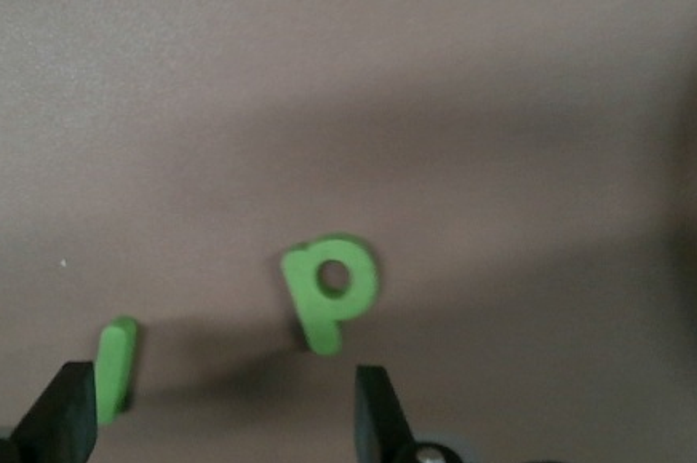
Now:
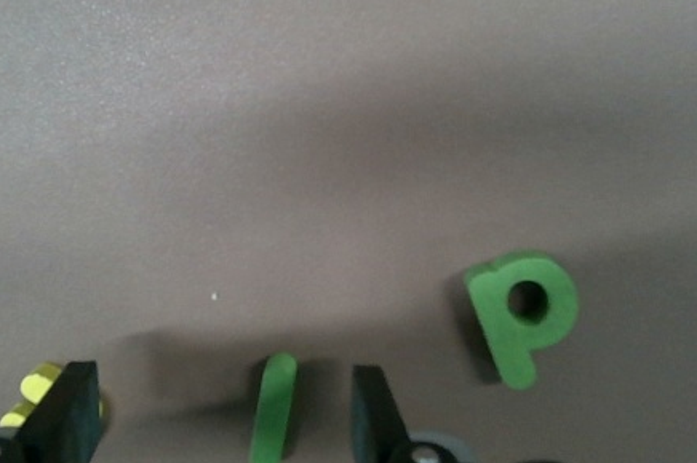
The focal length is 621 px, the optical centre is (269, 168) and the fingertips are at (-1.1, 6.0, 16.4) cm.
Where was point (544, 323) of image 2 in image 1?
[347, 297]
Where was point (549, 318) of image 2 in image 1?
[351, 293]
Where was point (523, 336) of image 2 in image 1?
[329, 308]
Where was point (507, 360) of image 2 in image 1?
[315, 329]
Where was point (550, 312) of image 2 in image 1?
[353, 288]
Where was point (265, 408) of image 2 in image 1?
[102, 366]
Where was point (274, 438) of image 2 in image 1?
[112, 393]
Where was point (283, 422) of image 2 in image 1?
[122, 379]
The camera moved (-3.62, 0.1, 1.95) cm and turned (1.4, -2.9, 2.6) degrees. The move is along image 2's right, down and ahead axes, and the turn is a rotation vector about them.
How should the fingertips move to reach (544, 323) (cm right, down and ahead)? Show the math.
Match in image 1: (347, 297)
Lens distortion: small
With the camera's turn undone = (347, 297) rotated by (-1.4, 2.9, -2.6) degrees = (386, 310)
Shift in x = 386 - 544 = -158 px
Pixels from centre = 386 - 269 = 117 px
Depth = (focal length * move right - pixels from centre * move ahead) / shift = (621 * (-3.62) - 117 * 1.95) / (-158) = (-2248.02 - 228.15) / (-158) = -2476.17 / (-158) = 15.7 cm
Right of the camera = (x - centre x) * depth / focal length = (544 - 269) * 15.7 / 621 = 7.0 cm
Down from the camera = (y - centre y) * depth / focal length = (323 - 168) * 15.7 / 621 = 3.9 cm
Offset = (right, down, depth) - fingertips = (7.0, 3.9, 15.7) - (-1.1, 6.0, 16.4) = (8.1, -2.1, -0.7) cm
Is that point where the fingertips would close? no
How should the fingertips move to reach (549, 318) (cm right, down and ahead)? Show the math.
Match in image 1: (351, 293)
Lens distortion: small
With the camera's turn undone = (351, 293) rotated by (-1.4, 2.9, -2.6) degrees = (390, 305)
Shift in x = 390 - 549 = -159 px
Pixels from centre = 390 - 269 = 121 px
Depth = (focal length * move right - pixels from centre * move ahead) / shift = (621 * (-3.62) - 121 * 1.95) / (-159) = (-2248.02 - 235.95) / (-159) = -2483.97 / (-159) = 15.6 cm
Right of the camera = (x - centre x) * depth / focal length = (549 - 269) * 15.6 / 621 = 7.0 cm
Down from the camera = (y - centre y) * depth / focal length = (318 - 168) * 15.6 / 621 = 3.8 cm
Offset = (right, down, depth) - fingertips = (7.0, 3.8, 15.6) - (-1.1, 6.0, 16.4) = (8.1, -2.2, -0.8) cm
Is that point where the fingertips would close? no
